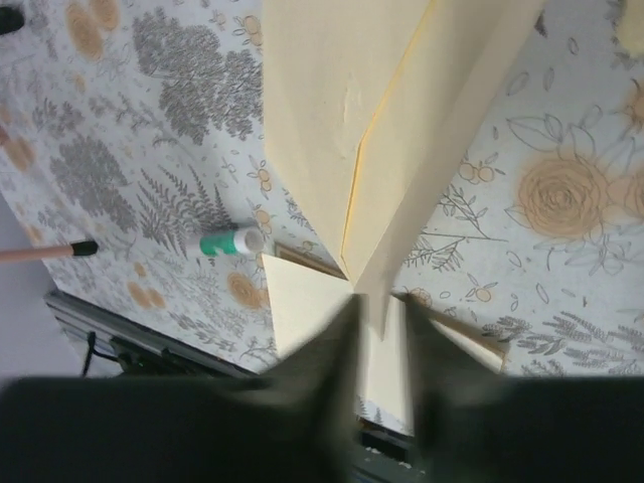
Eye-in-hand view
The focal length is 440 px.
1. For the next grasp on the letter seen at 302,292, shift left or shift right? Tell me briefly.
Going by the photo, left.
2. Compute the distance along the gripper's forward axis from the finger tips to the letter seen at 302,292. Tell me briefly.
11.3 centimeters from the fingertips.
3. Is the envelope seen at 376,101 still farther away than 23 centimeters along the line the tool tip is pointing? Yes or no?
no
